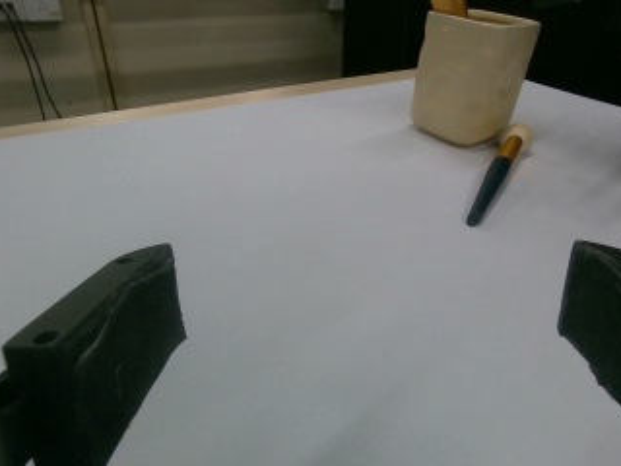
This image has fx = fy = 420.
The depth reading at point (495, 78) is 0.357 m.
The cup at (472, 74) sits 0.358 m from the camera.
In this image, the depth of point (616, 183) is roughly 0.357 m.
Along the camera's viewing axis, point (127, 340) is 0.076 m out.
